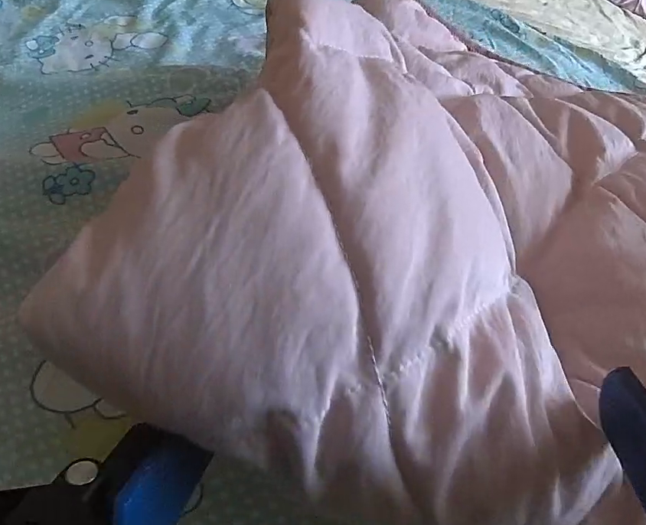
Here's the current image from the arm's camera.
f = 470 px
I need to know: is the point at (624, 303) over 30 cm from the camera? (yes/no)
no

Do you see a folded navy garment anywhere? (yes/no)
no

